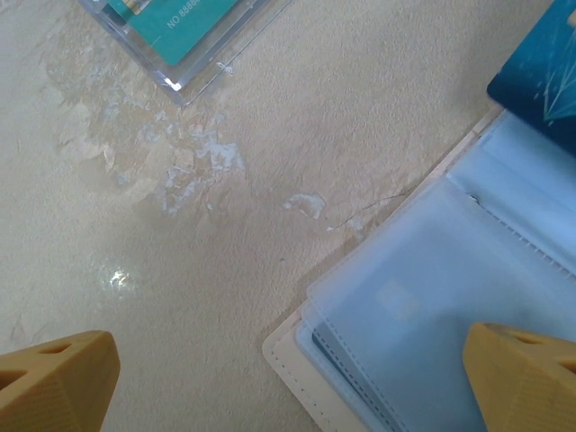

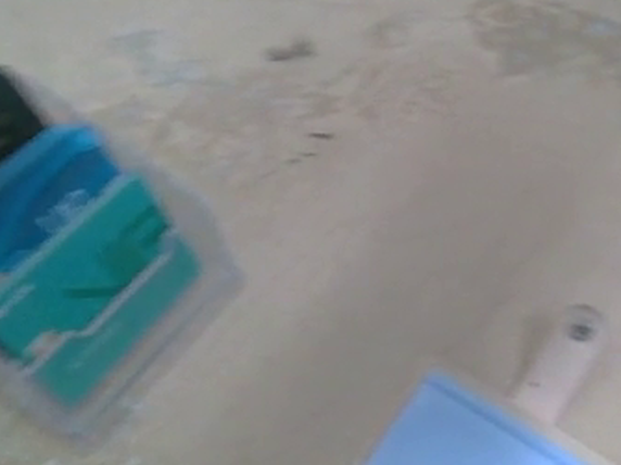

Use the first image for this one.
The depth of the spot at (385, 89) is 133 mm.
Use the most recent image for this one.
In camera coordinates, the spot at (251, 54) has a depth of 455 mm.
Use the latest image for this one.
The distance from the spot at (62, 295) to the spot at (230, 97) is 177 mm.
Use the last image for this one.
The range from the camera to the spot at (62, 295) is 295 mm.
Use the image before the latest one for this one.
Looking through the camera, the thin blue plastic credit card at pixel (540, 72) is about 97 mm away.
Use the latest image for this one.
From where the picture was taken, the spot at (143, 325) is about 321 mm away.
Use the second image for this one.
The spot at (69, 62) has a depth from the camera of 444 mm.
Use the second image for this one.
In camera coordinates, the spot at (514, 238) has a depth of 372 mm.
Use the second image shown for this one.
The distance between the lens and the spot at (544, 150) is 413 mm.
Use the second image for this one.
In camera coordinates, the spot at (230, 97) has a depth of 430 mm.
